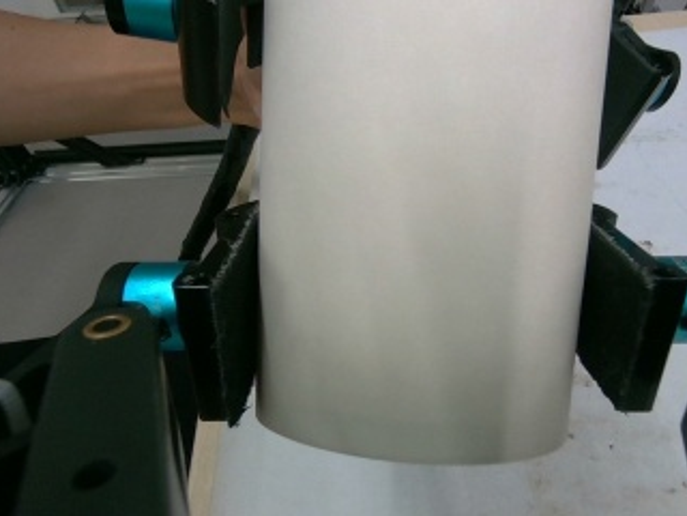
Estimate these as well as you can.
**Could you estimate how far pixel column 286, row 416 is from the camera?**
~3.5 inches

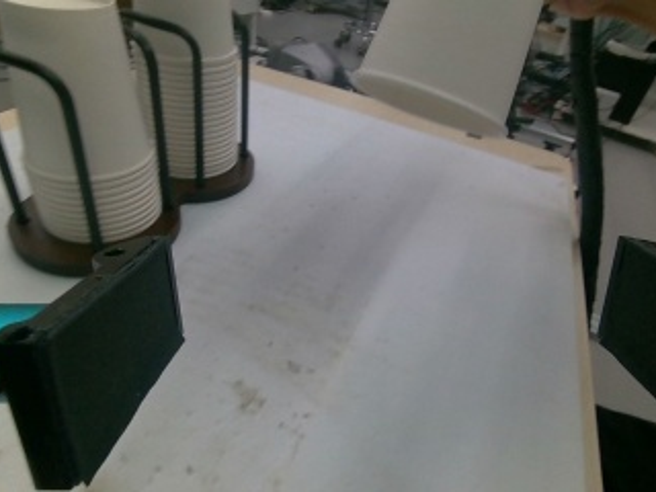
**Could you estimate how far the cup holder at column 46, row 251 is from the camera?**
~11.2 inches

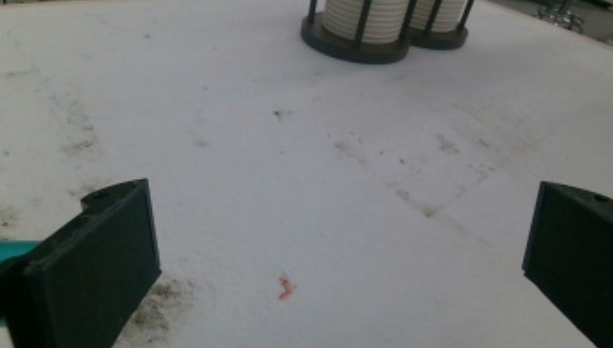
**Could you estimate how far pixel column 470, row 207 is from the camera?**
~8.6 inches

